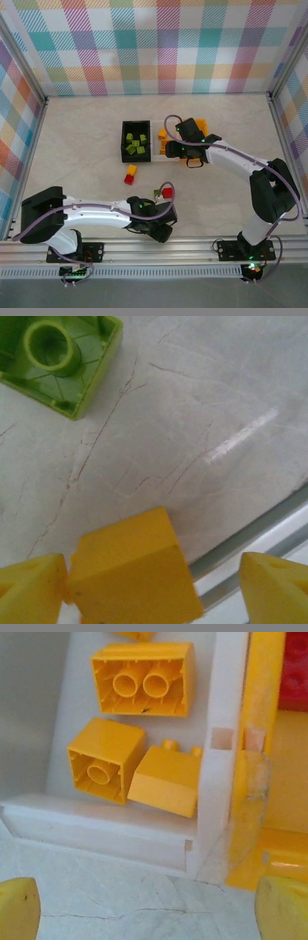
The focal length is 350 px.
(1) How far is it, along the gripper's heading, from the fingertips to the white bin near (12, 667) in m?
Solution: 0.107 m or so.
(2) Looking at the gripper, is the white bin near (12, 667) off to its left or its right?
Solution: Looks like left.
